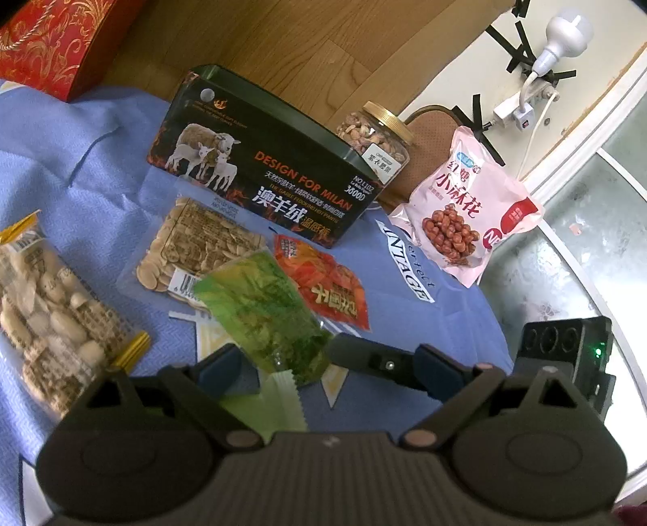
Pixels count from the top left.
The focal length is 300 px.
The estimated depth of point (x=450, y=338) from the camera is 35 cm.
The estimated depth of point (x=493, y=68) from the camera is 39 cm.
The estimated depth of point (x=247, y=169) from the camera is 23 cm.
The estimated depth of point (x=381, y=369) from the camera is 16 cm.
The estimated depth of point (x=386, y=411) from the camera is 20 cm.
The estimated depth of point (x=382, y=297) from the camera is 31 cm.
